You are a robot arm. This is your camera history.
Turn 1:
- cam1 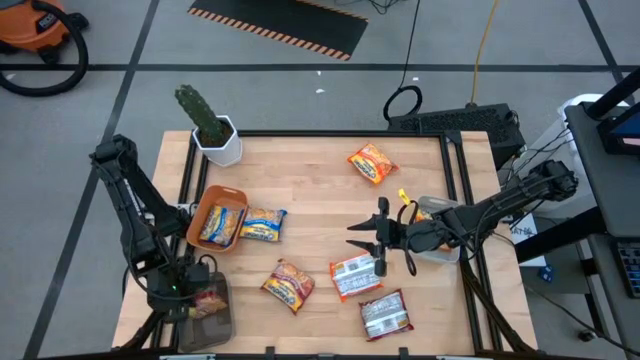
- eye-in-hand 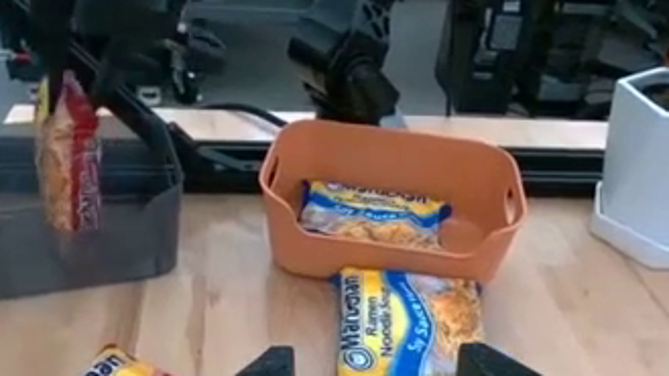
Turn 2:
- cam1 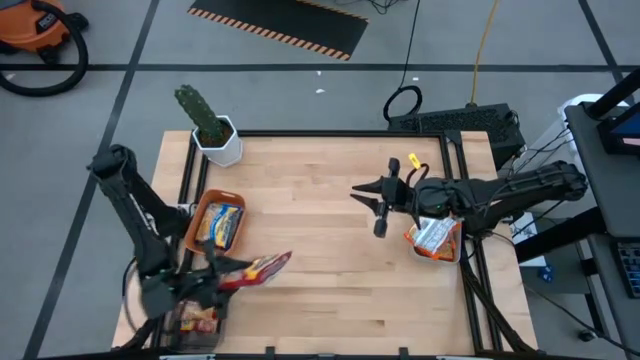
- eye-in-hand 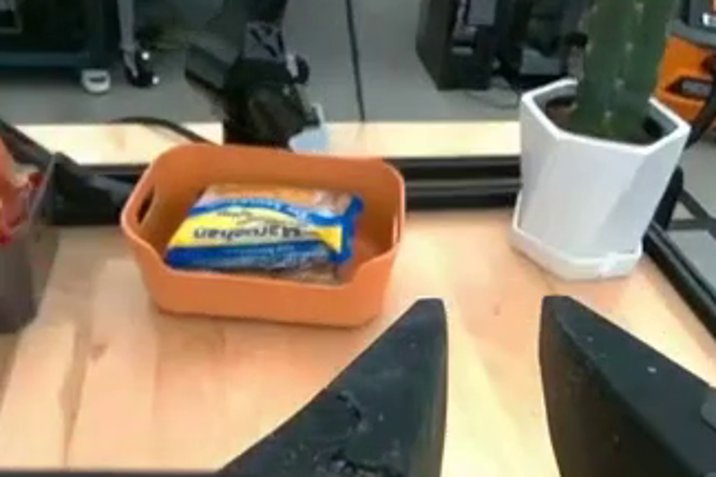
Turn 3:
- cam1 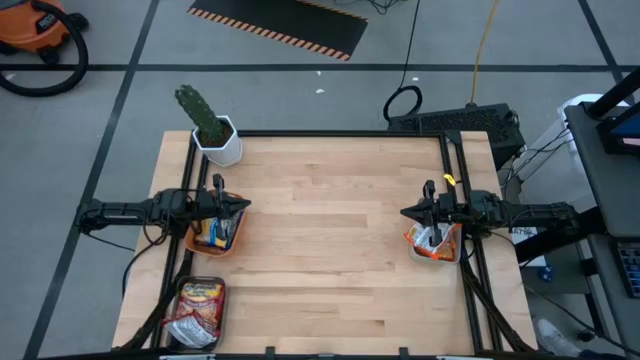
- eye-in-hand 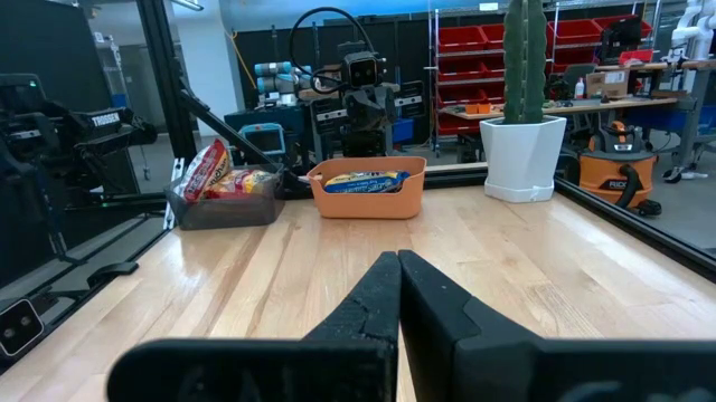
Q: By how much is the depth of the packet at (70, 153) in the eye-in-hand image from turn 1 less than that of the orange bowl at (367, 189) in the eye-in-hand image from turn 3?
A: 148 millimeters.
